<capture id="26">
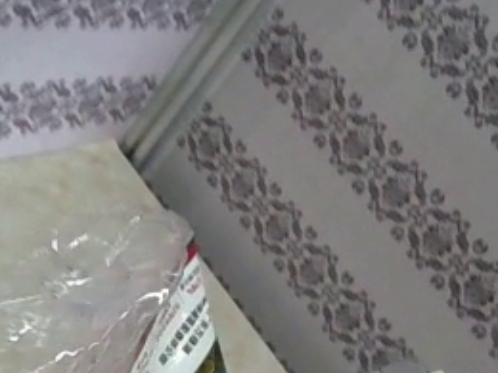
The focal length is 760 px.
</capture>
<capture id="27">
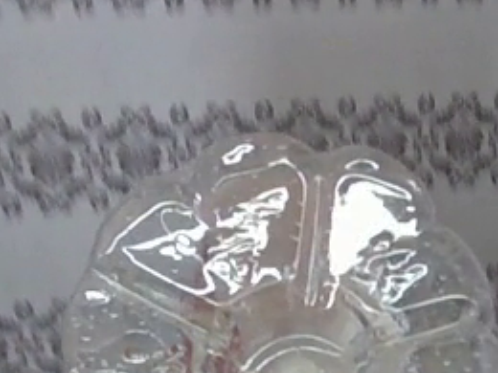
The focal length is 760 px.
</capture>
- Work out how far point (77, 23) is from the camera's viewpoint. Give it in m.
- About 0.509m
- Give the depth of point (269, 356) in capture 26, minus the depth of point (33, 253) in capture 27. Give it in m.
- 0.231m
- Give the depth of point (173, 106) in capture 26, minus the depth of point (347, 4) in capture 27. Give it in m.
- 0.293m
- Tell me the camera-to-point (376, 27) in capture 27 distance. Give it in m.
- About 0.535m
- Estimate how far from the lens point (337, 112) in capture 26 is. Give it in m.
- About 0.732m
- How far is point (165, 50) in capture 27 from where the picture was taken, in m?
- About 0.520m
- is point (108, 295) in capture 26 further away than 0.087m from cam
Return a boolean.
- True
